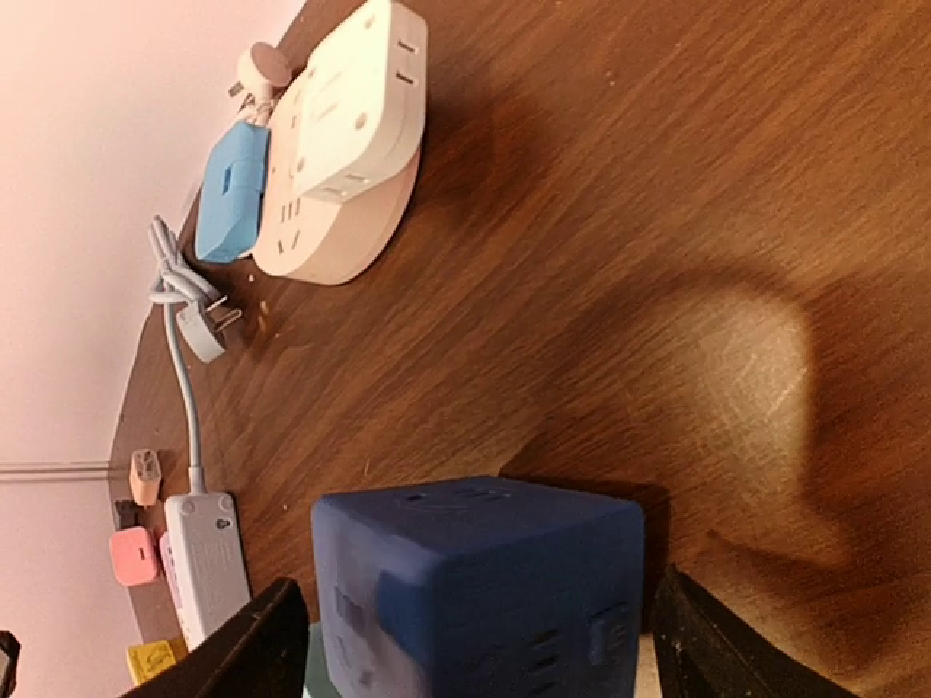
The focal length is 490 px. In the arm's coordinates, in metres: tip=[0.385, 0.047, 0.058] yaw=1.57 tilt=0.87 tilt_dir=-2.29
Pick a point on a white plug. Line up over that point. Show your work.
White plug: at (364, 90)
Spot straight below the gripper: (480, 610)
Offset right in the image ~ -0.038 m
Offset up in the image ~ 0.134 m
Image right, in the arm's axes = (cos(yaw), sin(yaw)) = (cos(1.57), sin(1.57)) = (0.001, 1.000)
Image up, in the arm's axes = (-sin(yaw), cos(yaw)) = (-1.000, 0.001)
Move = offset right * image right + offset up * image up = -0.038 * (0.001, 1.000) + 0.134 * (-1.000, 0.001) = (-0.134, -0.038) m
Goal = tip + move = (0.385, 0.047) + (-0.134, -0.038) = (0.251, 0.009) m
Length of the move = sqrt((-0.134)**2 + (-0.038)**2) = 0.139 m
Lined up before moving (within 0.02 m)? 0.139 >= 0.02, so no
